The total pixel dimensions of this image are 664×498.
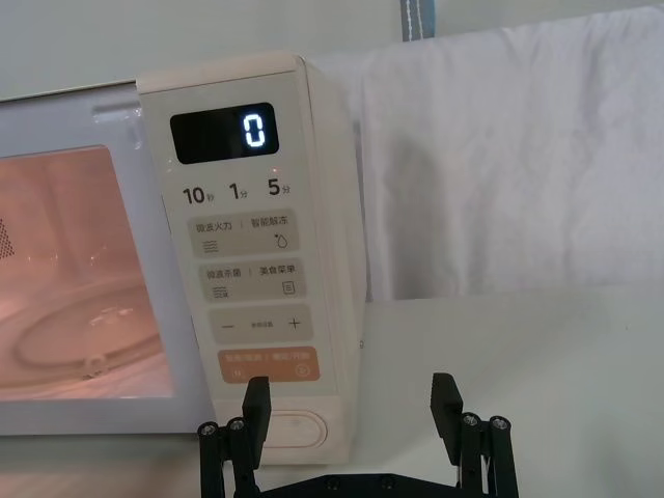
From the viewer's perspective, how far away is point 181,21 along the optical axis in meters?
0.696

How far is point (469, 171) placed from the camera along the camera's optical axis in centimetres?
52.0

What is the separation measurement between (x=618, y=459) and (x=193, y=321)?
0.277 metres

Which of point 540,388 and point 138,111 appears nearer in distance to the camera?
point 138,111

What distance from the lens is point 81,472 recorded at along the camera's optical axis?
290 millimetres

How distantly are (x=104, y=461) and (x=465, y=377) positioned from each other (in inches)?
11.42

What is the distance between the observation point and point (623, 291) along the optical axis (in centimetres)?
46.3

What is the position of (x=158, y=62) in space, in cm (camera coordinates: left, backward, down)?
(30.7, -71.9, -33.4)

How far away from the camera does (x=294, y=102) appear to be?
190 mm

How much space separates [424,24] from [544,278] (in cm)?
42.3

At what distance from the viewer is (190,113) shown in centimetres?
19.5

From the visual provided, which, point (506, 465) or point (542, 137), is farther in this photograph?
point (542, 137)

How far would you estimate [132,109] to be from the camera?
0.651 ft

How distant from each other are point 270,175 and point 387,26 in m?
0.579

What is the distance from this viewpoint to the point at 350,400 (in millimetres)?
265

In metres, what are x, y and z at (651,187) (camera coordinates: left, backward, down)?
(-0.394, -0.499, -0.079)

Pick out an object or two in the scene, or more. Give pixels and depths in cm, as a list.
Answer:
- button (301, 430): 24.9 cm

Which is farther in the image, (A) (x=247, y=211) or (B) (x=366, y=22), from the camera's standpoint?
(B) (x=366, y=22)
